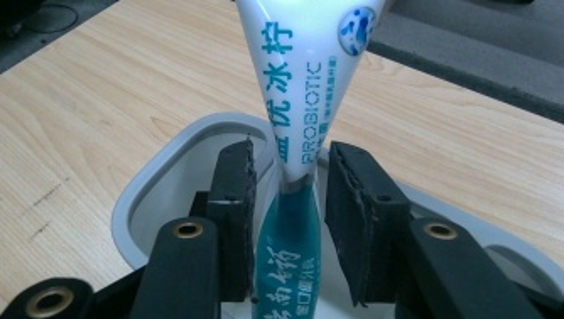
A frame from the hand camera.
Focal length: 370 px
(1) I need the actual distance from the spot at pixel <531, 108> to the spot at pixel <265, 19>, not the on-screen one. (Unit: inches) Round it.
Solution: 52
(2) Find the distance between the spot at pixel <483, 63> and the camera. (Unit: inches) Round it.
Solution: 50
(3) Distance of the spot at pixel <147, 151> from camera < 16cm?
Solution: nope
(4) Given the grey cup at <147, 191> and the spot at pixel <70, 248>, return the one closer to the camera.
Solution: grey cup at <147, 191>
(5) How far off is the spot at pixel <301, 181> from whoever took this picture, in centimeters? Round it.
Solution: 9
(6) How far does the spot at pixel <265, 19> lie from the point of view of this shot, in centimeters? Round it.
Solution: 7
